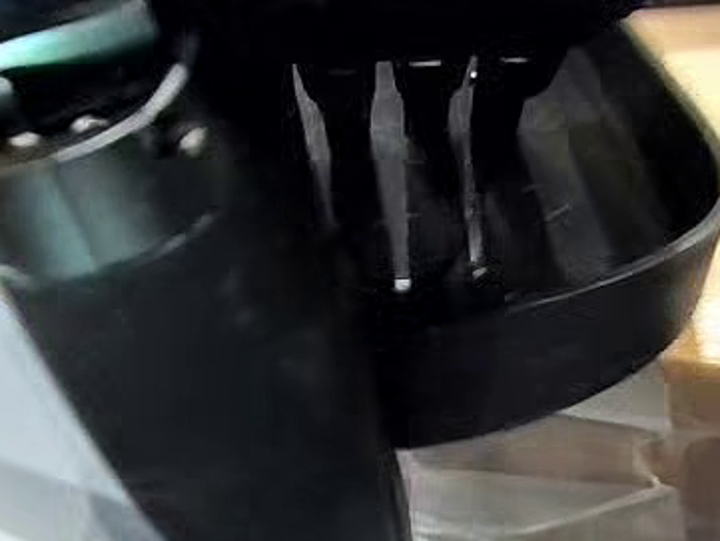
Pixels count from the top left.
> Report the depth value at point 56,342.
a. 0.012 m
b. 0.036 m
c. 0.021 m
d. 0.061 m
d
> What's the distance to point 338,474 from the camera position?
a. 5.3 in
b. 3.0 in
b
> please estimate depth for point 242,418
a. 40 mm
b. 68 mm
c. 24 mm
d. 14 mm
b
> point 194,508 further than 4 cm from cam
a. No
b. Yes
b
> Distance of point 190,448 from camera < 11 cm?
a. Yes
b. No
a
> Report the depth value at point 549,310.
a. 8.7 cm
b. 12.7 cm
a
